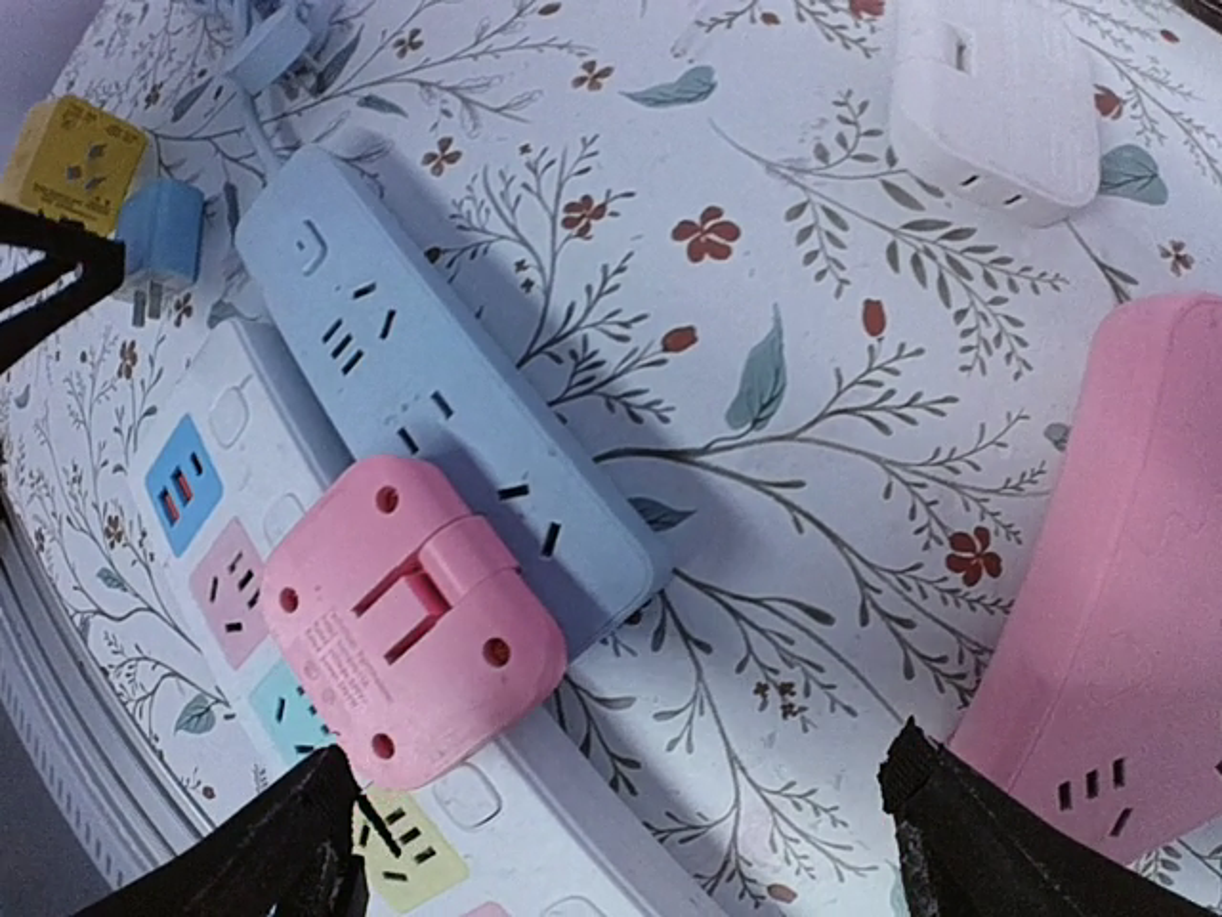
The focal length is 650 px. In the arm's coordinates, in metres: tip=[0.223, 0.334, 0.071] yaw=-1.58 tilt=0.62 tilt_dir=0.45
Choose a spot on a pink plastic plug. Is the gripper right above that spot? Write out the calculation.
Pink plastic plug: at (409, 625)
Going straight down, the gripper lands at: (698, 690)
Error right in the image: about -0.051 m
Error up in the image: about 0.022 m
Image right, in the arm's axes = (cos(yaw), sin(yaw)) = (cos(-1.58), sin(-1.58)) = (-0.009, -1.000)
Image up, in the arm's axes = (-sin(yaw), cos(yaw)) = (1.000, -0.009)
Move = error right * image right + error up * image up = -0.051 * (-0.009, -1.000) + 0.022 * (1.000, -0.009) = (0.022, 0.051) m
New position = tip + move = (0.223, 0.334) + (0.022, 0.051) = (0.245, 0.385) m
Length of the move = sqrt(0.022^2 + 0.051^2) = 0.056 m
Lined up (within 0.02 m)? 0.056 >= 0.02, so no
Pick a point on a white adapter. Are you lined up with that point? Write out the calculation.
White adapter: at (995, 123)
Going straight down, the gripper lands at: (698, 690)
Error right in the image: about 0.081 m
Error up in the image: about 0.127 m
Image right, in the arm's axes = (cos(yaw), sin(yaw)) = (cos(-1.58), sin(-1.58)) = (-0.009, -1.000)
Image up, in the arm's axes = (-sin(yaw), cos(yaw)) = (1.000, -0.009)
Move = error right * image right + error up * image up = 0.081 * (-0.009, -1.000) + 0.127 * (1.000, -0.009) = (0.126, -0.082) m
New position = tip + move = (0.223, 0.334) + (0.126, -0.082) = (0.349, 0.252) m
Length of the move = sqrt(0.126^2 + (-0.082)^2) = 0.150 m
Lined up (within 0.02 m)? 0.150 >= 0.02, so no
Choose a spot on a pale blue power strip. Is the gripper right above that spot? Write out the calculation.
Pale blue power strip: at (409, 377)
Going straight down, the gripper lands at: (698, 690)
Error right in the image: about -0.064 m
Error up in the image: about 0.078 m
Image right, in the arm's axes = (cos(yaw), sin(yaw)) = (cos(-1.58), sin(-1.58)) = (-0.009, -1.000)
Image up, in the arm's axes = (-sin(yaw), cos(yaw)) = (1.000, -0.009)
Move = error right * image right + error up * image up = -0.064 * (-0.009, -1.000) + 0.078 * (1.000, -0.009) = (0.079, 0.063) m
New position = tip + move = (0.223, 0.334) + (0.079, 0.063) = (0.302, 0.397) m
Length of the move = sqrt(0.079^2 + 0.063^2) = 0.101 m
Lined up (within 0.02 m)? 0.101 >= 0.02, so no
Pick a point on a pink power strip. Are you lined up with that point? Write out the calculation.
Pink power strip: at (1093, 721)
Going straight down, the gripper lands at: (698, 690)
Error right in the image: about 0.085 m
Error up in the image: about 0.000 m
Image right, in the arm's axes = (cos(yaw), sin(yaw)) = (cos(-1.58), sin(-1.58)) = (-0.009, -1.000)
Image up, in the arm's axes = (-sin(yaw), cos(yaw)) = (1.000, -0.009)
Move = error right * image right + error up * image up = 0.085 * (-0.009, -1.000) + 0.000 * (1.000, -0.009) = (-0.001, -0.085) m
New position = tip + move = (0.223, 0.334) + (-0.001, -0.085) = (0.222, 0.249) m
Length of the move = sqrt((-0.001)^2 + (-0.085)^2) = 0.085 m
Lined up (within 0.02 m)? 0.085 >= 0.02, so no
